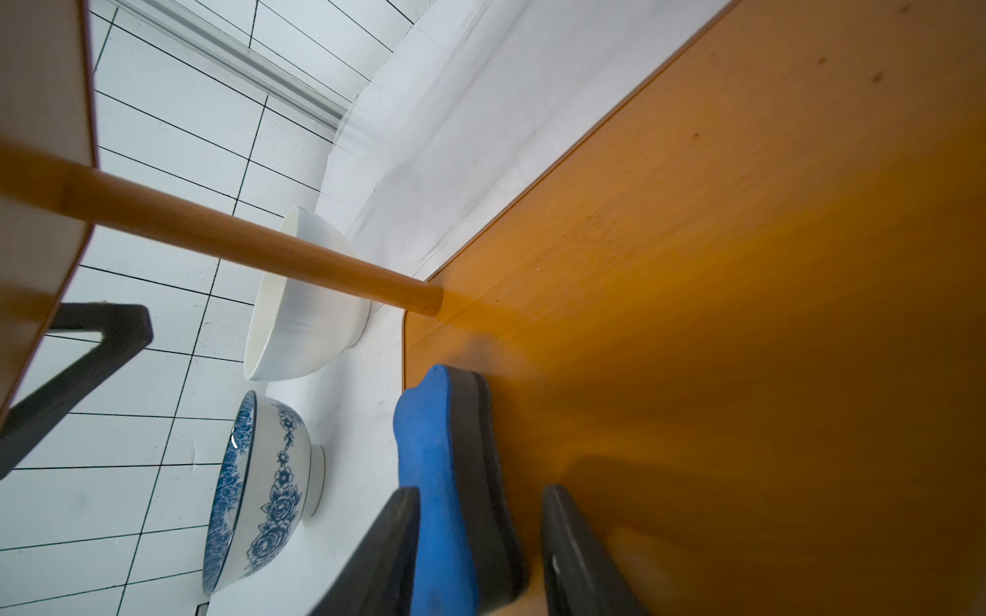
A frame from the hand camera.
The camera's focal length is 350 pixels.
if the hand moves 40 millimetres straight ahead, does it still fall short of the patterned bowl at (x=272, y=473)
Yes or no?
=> yes
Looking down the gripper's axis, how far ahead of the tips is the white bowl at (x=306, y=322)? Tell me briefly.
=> Something like 126 millimetres.
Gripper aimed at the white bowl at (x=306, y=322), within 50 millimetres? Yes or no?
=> no
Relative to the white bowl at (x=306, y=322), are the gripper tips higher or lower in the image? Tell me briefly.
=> The gripper tips are lower in the image.
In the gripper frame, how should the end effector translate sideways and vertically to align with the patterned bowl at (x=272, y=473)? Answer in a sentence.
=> It's 131 millimetres to the left and 95 millimetres down.
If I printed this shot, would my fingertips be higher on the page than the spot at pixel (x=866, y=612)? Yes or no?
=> Yes.
